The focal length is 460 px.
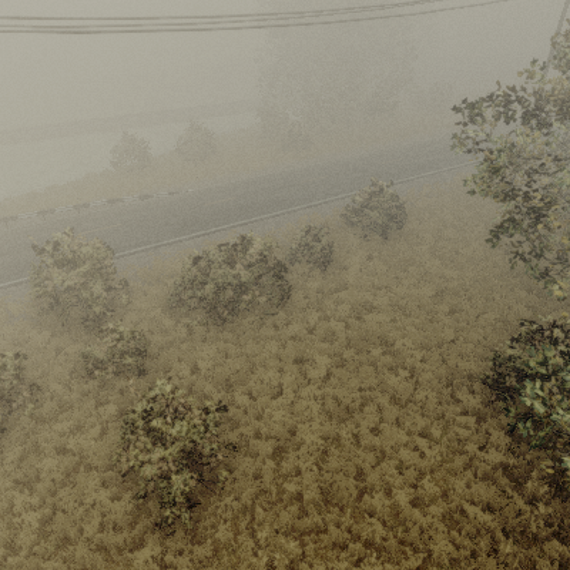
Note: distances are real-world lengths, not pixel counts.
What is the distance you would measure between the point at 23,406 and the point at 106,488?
464cm

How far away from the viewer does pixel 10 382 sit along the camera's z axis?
13.2m

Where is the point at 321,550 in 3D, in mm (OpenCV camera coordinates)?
(796, 5779, 10817)

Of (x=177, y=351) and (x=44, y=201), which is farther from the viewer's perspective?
(x=44, y=201)

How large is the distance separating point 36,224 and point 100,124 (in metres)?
31.6

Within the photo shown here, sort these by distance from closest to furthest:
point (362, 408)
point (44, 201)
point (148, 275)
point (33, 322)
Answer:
point (362, 408) < point (33, 322) < point (148, 275) < point (44, 201)

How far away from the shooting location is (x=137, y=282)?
20.9 meters

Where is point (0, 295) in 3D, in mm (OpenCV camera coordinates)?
(-12688, 387, 20265)

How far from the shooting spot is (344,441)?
42.7 ft

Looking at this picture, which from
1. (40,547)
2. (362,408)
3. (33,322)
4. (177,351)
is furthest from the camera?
(33,322)

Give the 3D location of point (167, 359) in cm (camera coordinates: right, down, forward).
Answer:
(-403, 247, 1593)

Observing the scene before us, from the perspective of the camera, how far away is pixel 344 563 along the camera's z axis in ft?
33.9

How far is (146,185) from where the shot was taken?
3339 cm

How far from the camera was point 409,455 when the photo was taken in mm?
12399

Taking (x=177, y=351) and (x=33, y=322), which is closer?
(x=177, y=351)

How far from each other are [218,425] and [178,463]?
167cm

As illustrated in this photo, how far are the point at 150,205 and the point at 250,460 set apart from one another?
20321 mm

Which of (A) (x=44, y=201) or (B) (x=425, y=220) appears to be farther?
(A) (x=44, y=201)

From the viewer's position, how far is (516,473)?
479 inches

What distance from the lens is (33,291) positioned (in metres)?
16.7
